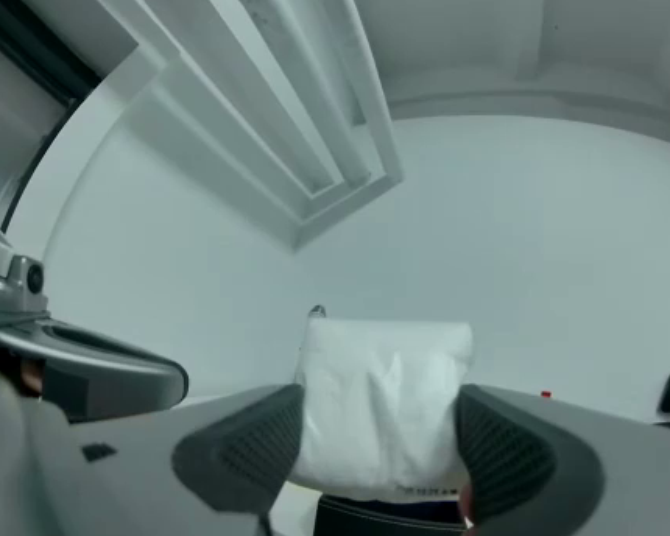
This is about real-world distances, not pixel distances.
line length point (278, 402) to point (317, 426): 2.3 centimeters.
point (376, 63) observed depth: 171.9 centimeters.
closest between point (500, 237) and point (384, 211): Point (500, 237).
point (591, 242) camera range: 63.0 centimeters.
